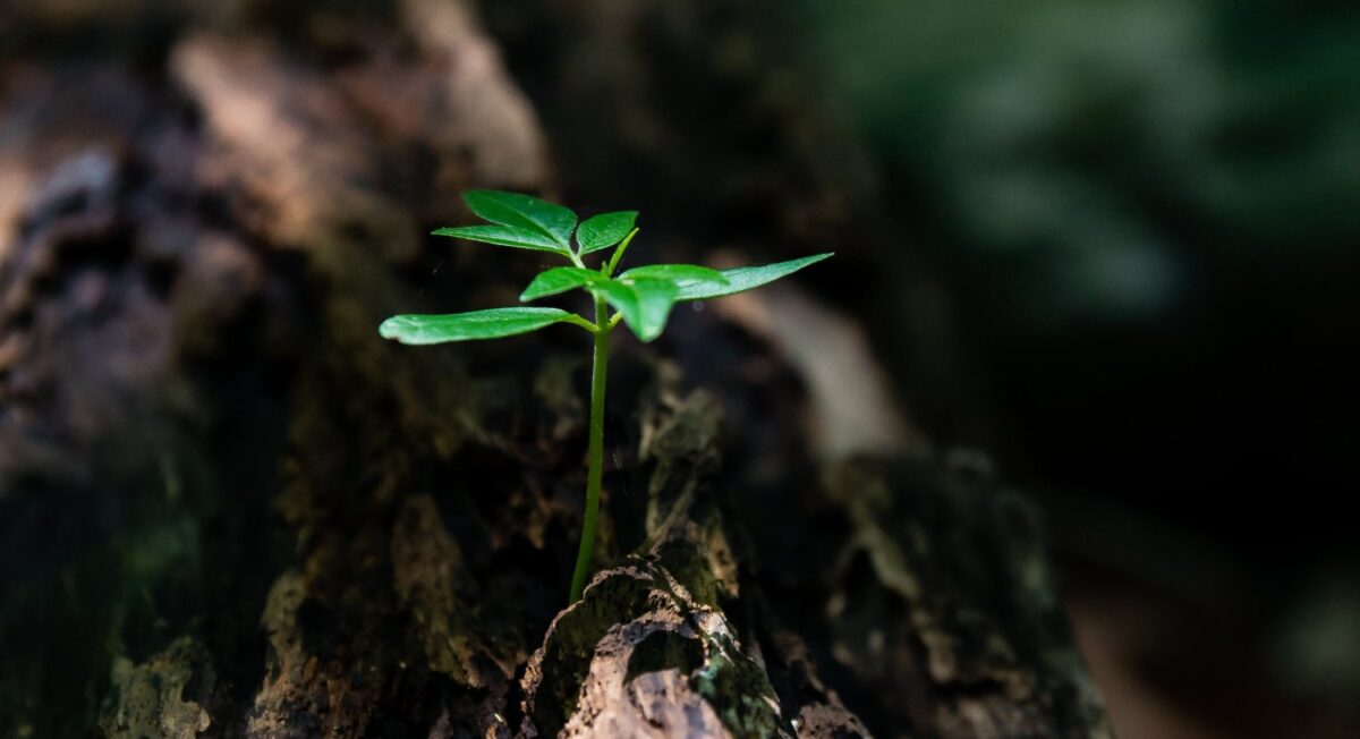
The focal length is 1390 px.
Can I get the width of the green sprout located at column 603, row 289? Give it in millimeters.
From the image, the width of the green sprout located at column 603, row 289 is estimated at 59mm.
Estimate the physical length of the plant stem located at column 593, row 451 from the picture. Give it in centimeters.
The estimated length of the plant stem located at column 593, row 451 is 4.4cm.
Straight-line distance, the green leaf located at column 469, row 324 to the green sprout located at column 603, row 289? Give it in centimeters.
Going straight from the green leaf located at column 469, row 324 to the green sprout located at column 603, row 289 covers 1.9cm.
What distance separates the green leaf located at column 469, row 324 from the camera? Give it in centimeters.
Seen from the camera, the green leaf located at column 469, row 324 lies at a depth of 18.2cm.
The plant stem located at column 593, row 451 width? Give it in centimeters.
A gripper closing on the plant stem located at column 593, row 451 needs an opening of about 0.2cm.
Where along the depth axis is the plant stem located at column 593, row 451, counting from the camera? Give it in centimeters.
The z-distance from the camera to the plant stem located at column 593, row 451 is 20.4cm.
